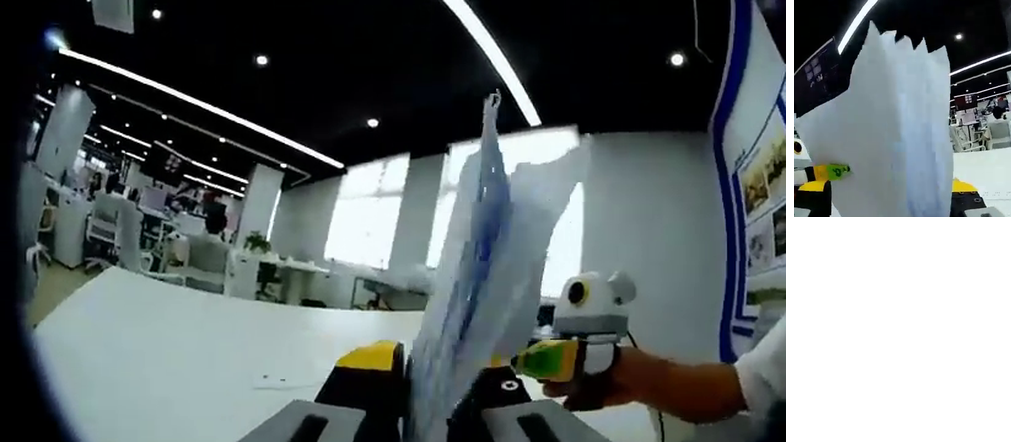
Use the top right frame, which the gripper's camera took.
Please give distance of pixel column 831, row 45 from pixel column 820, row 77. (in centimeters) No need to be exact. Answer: roughly 22 cm
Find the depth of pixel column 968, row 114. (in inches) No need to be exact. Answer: 109 in, roughly.
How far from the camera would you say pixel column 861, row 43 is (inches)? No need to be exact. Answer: 96 in or so.
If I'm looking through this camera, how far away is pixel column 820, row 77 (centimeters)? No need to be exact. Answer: It's roughly 67 cm from the lens.
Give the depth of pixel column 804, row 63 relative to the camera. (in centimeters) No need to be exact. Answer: It's 67 cm away.
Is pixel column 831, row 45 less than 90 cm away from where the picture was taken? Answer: Yes
